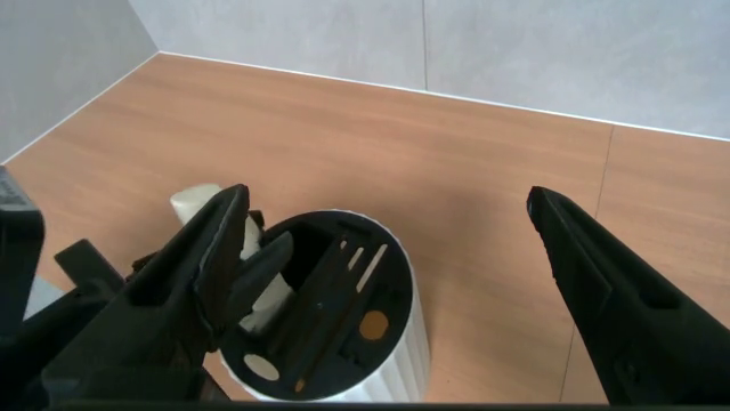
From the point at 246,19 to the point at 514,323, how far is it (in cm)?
80.5

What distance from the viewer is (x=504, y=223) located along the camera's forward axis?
1.735ft

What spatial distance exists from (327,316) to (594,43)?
556 millimetres

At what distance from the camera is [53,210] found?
0.737m

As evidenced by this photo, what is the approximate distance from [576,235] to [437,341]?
1.231 feet

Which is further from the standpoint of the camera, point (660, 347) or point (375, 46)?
point (375, 46)

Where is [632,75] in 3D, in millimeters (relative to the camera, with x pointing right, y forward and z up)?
(402, 548, 190)

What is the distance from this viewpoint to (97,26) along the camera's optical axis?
0.911 meters

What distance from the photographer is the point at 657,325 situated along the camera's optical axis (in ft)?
0.227

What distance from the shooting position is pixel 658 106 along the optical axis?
56.6cm

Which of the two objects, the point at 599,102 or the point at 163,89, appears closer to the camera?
the point at 599,102

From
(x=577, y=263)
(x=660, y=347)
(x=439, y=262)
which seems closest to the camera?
(x=660, y=347)

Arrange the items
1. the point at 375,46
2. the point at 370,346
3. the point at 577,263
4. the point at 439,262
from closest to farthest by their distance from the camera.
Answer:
the point at 577,263 → the point at 370,346 → the point at 439,262 → the point at 375,46

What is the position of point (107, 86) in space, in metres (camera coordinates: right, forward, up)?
(-0.664, 0.964, 0.307)

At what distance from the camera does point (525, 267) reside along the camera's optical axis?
1.574 ft

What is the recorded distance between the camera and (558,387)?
0.385 m

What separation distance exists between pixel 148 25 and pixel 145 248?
716 mm

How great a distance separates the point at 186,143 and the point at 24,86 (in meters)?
0.390

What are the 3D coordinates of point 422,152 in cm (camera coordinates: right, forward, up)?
(10.6, 66.1, 9.2)

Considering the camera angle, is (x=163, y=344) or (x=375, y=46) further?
(x=375, y=46)

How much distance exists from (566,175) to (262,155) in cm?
53.6

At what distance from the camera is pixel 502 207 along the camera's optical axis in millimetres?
547

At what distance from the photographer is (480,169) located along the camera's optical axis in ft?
1.987
